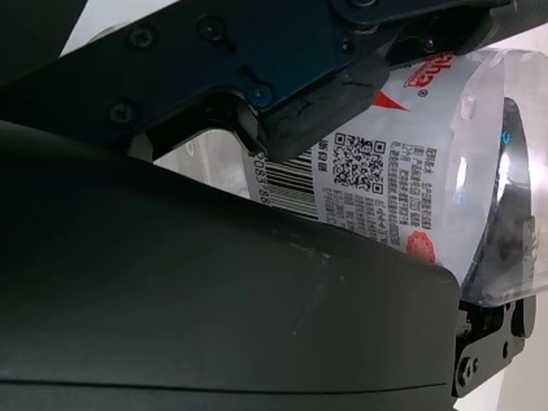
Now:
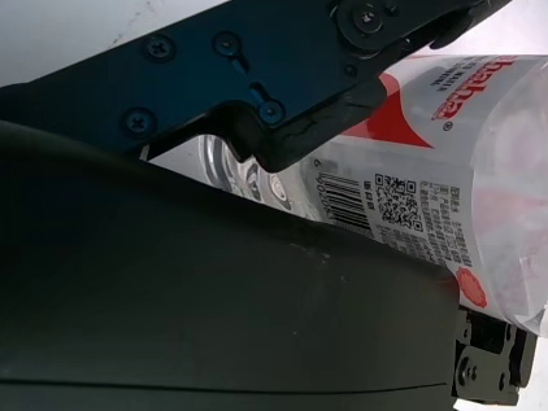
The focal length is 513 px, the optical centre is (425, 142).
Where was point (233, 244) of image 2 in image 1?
on the gripper
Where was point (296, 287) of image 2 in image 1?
on the gripper
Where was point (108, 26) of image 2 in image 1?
out of view
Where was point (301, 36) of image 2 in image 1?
moved
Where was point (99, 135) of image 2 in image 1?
on the gripper
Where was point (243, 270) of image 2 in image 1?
on the gripper
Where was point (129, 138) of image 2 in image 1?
on the gripper
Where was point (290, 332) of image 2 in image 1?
on the gripper
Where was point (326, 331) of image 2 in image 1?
on the gripper
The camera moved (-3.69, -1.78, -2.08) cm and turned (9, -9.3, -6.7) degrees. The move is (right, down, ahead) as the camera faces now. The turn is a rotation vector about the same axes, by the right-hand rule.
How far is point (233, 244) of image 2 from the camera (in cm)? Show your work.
In image 1: it moves with the camera, so can't triangulate
Depth: about 5.9 cm
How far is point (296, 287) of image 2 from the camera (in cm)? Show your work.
In image 1: it moves with the camera, so can't triangulate
Depth: about 6.6 cm
